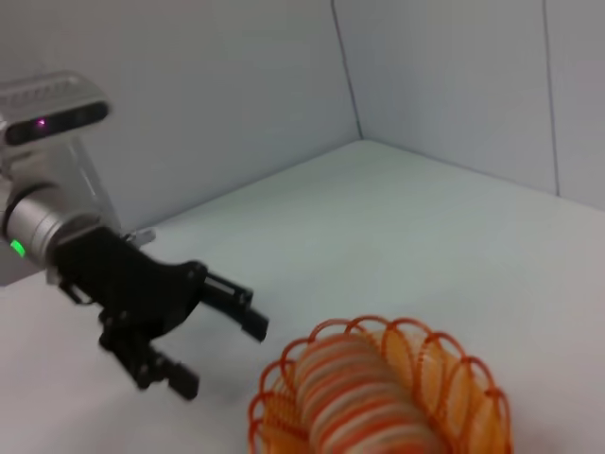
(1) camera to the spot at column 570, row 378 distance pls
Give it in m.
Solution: 0.360 meters
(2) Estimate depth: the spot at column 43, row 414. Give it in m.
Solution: 0.466 meters
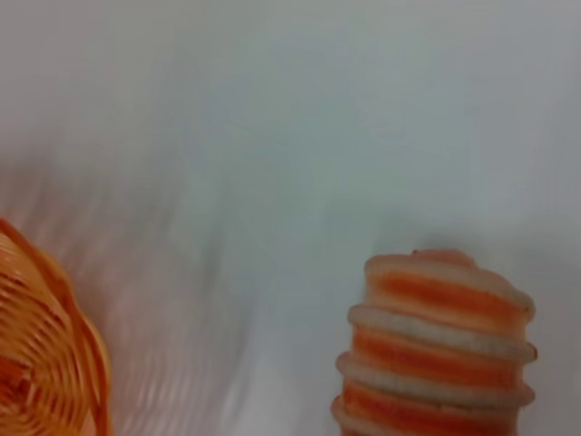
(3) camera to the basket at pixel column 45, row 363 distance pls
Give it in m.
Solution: 0.232 meters
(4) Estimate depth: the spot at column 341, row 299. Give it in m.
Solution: 0.220 meters
